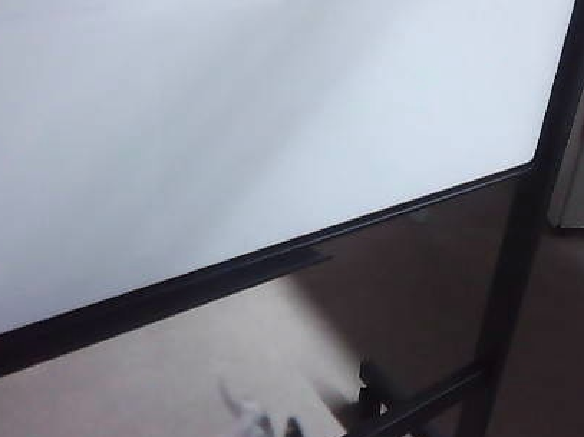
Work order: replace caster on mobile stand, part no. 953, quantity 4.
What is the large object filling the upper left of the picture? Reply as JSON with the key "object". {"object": "whiteboard"}
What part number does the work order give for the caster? The work order gives part number 953.
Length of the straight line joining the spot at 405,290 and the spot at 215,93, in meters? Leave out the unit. 1.222
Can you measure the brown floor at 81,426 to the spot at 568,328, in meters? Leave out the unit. 1.051
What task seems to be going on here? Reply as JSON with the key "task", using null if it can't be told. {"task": null}
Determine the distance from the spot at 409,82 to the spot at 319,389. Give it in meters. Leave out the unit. 0.927
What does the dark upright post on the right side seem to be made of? Probably painted metal
